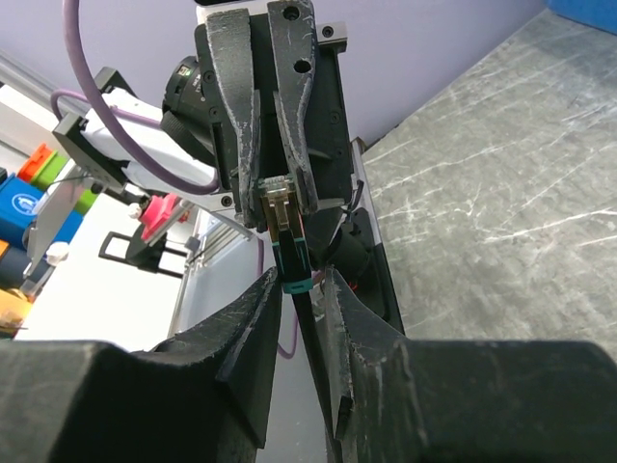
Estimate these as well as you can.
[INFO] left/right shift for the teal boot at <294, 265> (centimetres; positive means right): -0.2
